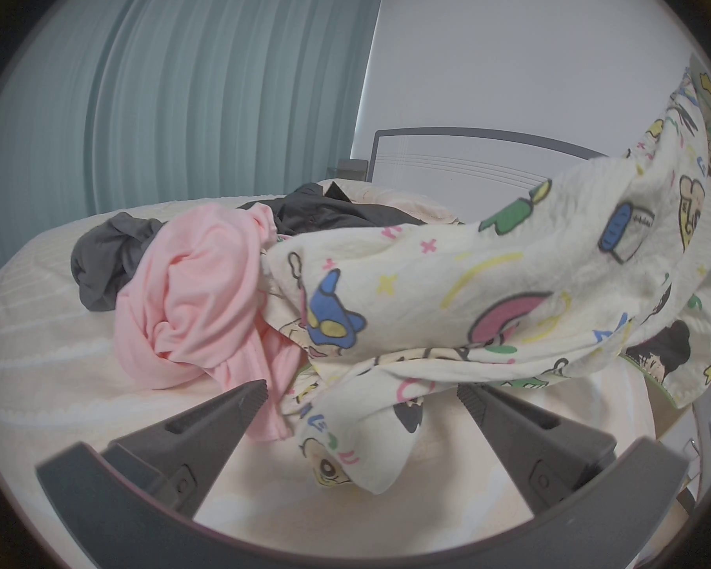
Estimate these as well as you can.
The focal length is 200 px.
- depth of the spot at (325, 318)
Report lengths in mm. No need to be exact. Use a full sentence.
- From the lens, the spot at (325, 318) is about 101 mm away.
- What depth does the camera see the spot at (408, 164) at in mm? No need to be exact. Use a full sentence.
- The spot at (408, 164) appears at a camera distance of 978 mm.
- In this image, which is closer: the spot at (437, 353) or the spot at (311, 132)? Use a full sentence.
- The nearer to the camera, of the spot at (437, 353) and the spot at (311, 132), is the spot at (437, 353).
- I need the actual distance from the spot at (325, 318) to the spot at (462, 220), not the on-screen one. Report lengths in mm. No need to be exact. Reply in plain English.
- Straight-line distance, the spot at (325, 318) to the spot at (462, 220): 911 mm.
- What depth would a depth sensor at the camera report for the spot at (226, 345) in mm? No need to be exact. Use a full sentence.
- The spot at (226, 345) has a depth from the camera of 98 mm.
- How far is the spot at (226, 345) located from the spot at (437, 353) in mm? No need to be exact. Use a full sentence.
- Measured in 3D, the distance from the spot at (226, 345) to the spot at (437, 353) is 107 mm.
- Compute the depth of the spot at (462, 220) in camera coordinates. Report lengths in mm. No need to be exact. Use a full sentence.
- The camera is separated from the spot at (462, 220) by 808 mm.
